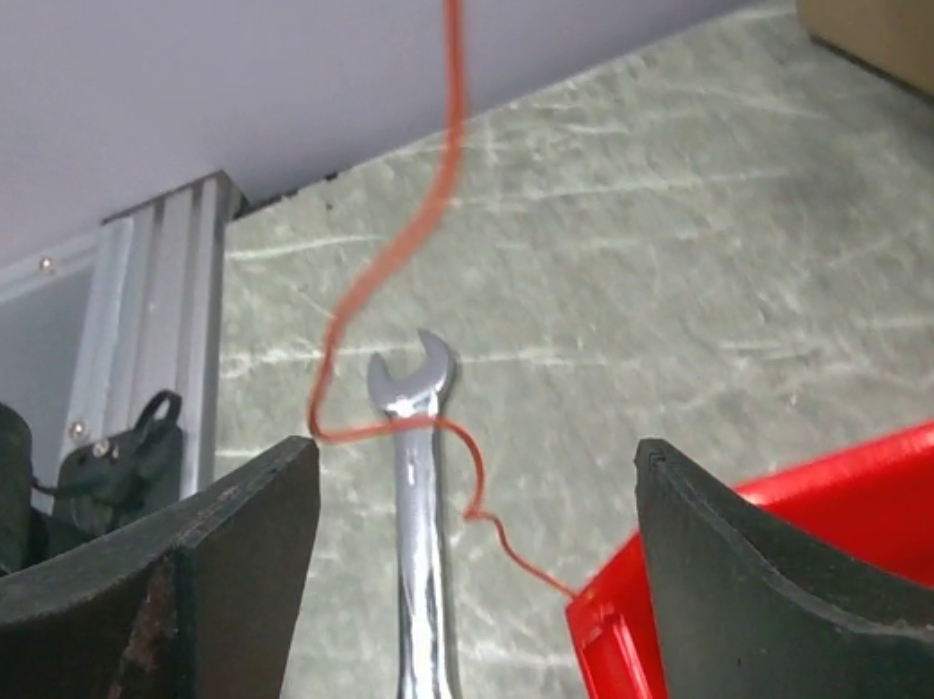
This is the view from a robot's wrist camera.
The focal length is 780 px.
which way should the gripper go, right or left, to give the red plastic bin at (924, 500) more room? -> Left.
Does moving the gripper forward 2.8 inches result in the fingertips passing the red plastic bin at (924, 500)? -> Yep.
